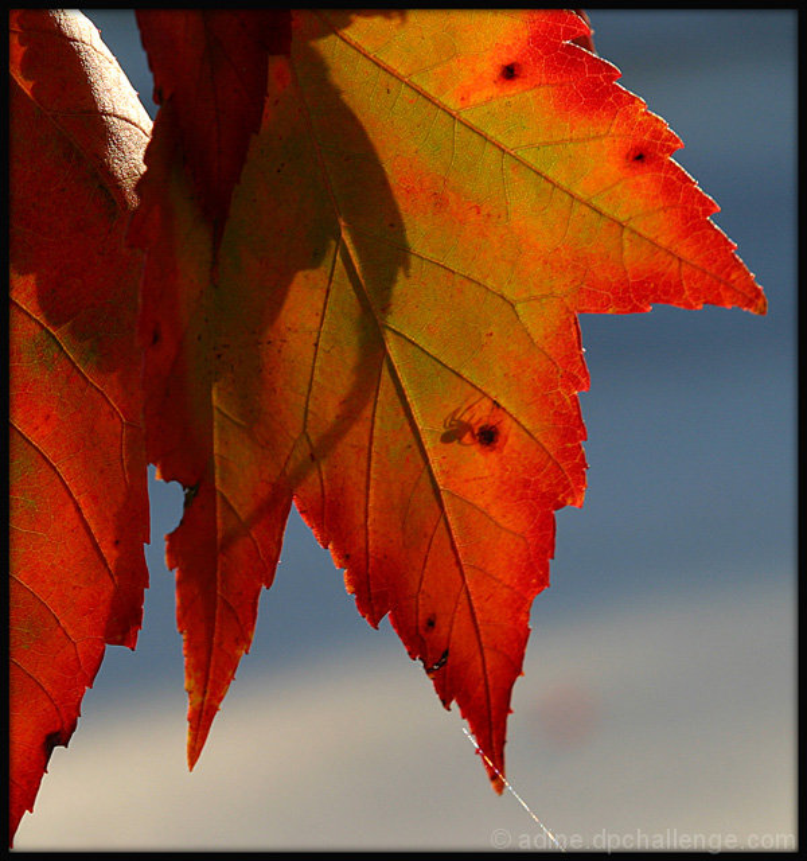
The distance between the lens and the orange-red leaf seen at column 70, row 380 is 0.117 m.
The z-distance from the camera to the spider is 0.118 m.
